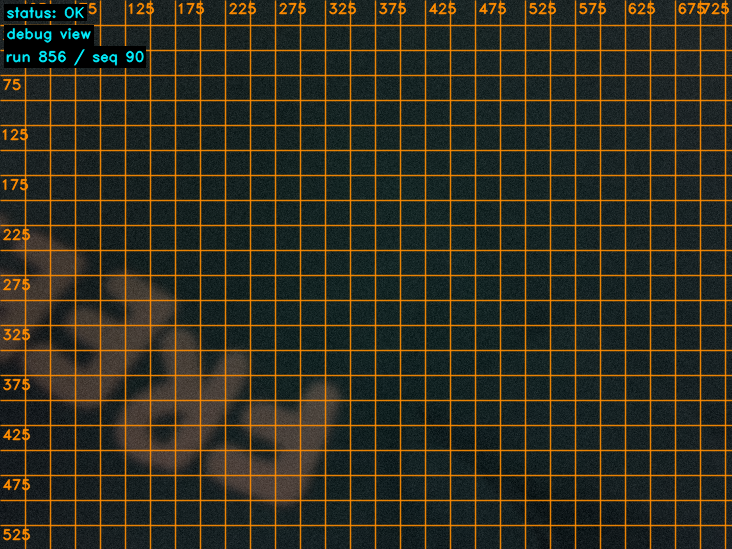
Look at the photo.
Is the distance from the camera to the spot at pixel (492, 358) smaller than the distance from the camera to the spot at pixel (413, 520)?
nope
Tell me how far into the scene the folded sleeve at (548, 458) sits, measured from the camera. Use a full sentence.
The folded sleeve at (548, 458) is at a depth of 252 mm.
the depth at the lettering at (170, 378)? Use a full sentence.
From the lens, the lettering at (170, 378) is about 259 mm away.
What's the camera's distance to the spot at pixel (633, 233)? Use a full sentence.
Seen from the camera, the spot at pixel (633, 233) lies at a depth of 318 mm.
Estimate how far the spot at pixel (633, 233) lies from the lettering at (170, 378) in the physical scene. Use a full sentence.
From the lettering at (170, 378) to the spot at pixel (633, 233) it is 211 mm.
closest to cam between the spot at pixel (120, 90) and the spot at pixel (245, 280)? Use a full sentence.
The nearer to the camera, of the spot at pixel (120, 90) and the spot at pixel (245, 280), is the spot at pixel (245, 280).
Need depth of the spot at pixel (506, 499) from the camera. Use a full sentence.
The spot at pixel (506, 499) sits 235 mm from the camera.
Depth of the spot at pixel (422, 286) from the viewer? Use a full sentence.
The estimated depth of the spot at pixel (422, 286) from the camera is 291 mm.
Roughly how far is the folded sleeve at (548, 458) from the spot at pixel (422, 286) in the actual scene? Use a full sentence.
Going straight from the folded sleeve at (548, 458) to the spot at pixel (422, 286) covers 84 mm.
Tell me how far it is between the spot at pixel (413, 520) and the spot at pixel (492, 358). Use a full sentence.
Between the spot at pixel (413, 520) and the spot at pixel (492, 358), the distance is 72 mm.
